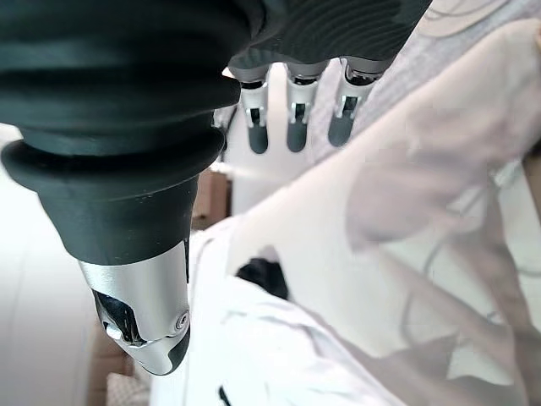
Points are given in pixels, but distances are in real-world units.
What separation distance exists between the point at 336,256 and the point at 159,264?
34.2 centimetres

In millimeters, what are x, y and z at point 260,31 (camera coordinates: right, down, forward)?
(0, -49, 71)

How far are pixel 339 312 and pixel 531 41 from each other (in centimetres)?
47.8

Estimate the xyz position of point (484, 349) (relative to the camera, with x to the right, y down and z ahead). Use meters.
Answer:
(0.246, 0.147, 0.291)

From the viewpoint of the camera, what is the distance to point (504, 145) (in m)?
0.349

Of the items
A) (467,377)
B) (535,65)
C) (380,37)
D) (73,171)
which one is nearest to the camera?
(73,171)

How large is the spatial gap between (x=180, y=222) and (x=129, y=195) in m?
0.016

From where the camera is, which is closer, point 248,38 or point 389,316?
point 248,38

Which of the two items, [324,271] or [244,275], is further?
[244,275]

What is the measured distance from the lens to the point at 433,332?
0.297 m

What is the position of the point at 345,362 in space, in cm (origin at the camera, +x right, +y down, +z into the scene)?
(9.9, 17.1, 31.2)

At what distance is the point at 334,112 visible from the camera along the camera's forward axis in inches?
6.01

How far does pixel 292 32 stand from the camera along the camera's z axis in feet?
0.266

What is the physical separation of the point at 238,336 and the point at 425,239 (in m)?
0.318

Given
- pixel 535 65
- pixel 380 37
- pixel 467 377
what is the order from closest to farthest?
1. pixel 380 37
2. pixel 467 377
3. pixel 535 65

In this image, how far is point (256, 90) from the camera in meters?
0.141

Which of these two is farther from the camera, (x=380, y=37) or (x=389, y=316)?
(x=389, y=316)

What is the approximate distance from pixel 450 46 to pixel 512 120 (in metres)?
0.518

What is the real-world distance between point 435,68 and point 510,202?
570 millimetres

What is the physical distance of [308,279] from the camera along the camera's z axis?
1.341 ft

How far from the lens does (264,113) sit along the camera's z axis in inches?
6.36

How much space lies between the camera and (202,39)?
0.053m

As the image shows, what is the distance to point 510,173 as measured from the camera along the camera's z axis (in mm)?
352
